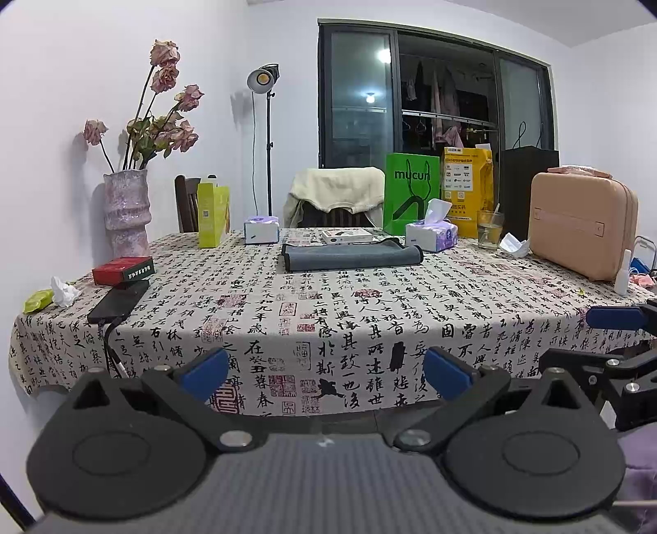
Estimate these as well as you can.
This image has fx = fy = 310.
What's the depth to pixel 351,90 in feet? A rough figure will do. Say it as you would aloud.
seven feet
how much further back is pixel 508,96 compared to pixel 181,315
In feet, please. A rough figure will do. Say it as you would aloud.
six feet
Is pixel 345,55 less than 16 feet away from where the picture was taken? True or false?
true
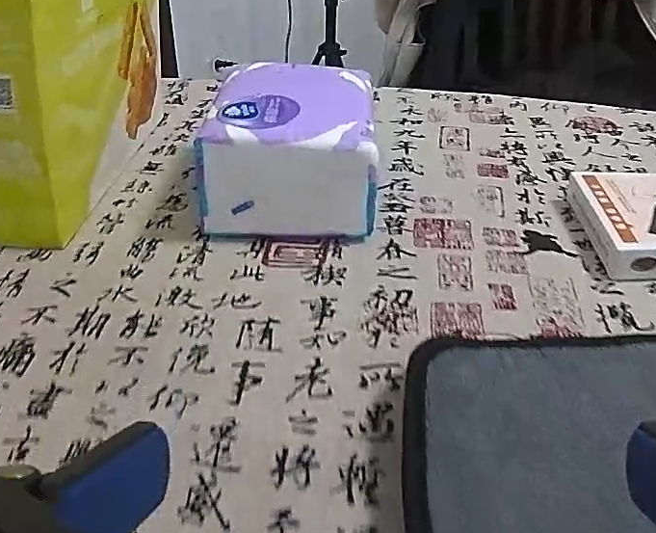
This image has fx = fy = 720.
What's the depth to pixel 196,63 in feet? A rough figure will do. Say it as you would aloud.
five feet
Is pixel 242,289 less than 2 feet away from where the picture was taken? True or false?
true
